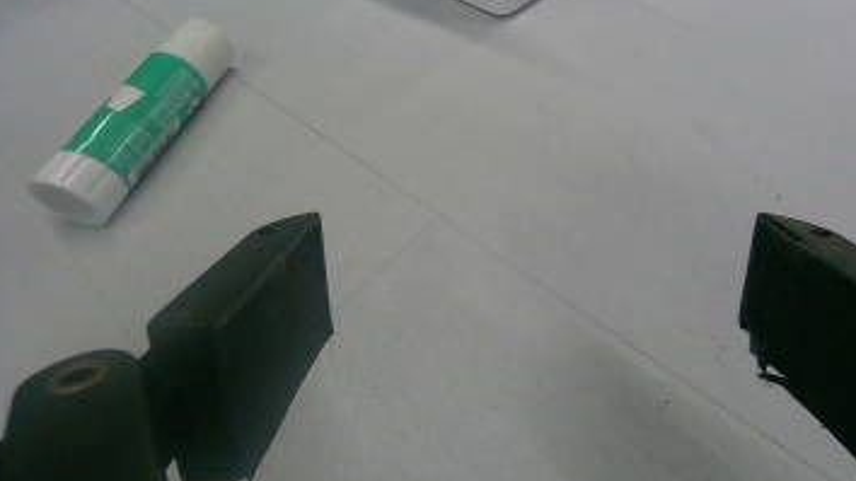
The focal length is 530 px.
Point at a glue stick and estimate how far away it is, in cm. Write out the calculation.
Position in the image: (131, 119)
Endpoints: (55, 213), (223, 35)
Size in the image = √((223 - 55)² + (213 - 35)²) = 245 px
Real size ≈ 9.7 cm
Distance from the camera = focal length × real size / size in the image = 530 × 9.7 / 245 = 21.0 cm
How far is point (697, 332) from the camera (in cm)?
14.4
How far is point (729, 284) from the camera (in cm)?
15.1
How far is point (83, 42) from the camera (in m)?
0.28
